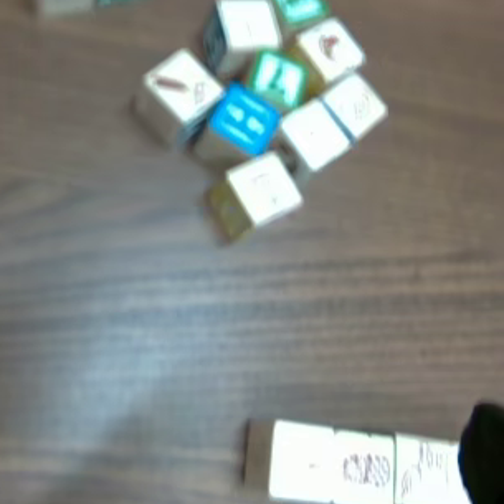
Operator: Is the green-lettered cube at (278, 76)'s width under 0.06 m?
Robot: Yep
